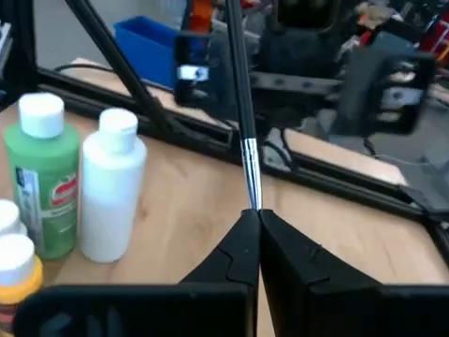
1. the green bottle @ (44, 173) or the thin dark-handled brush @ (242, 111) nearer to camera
the thin dark-handled brush
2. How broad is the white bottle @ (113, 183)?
4.8 cm
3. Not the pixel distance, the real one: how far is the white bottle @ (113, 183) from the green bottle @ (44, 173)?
4.9 cm
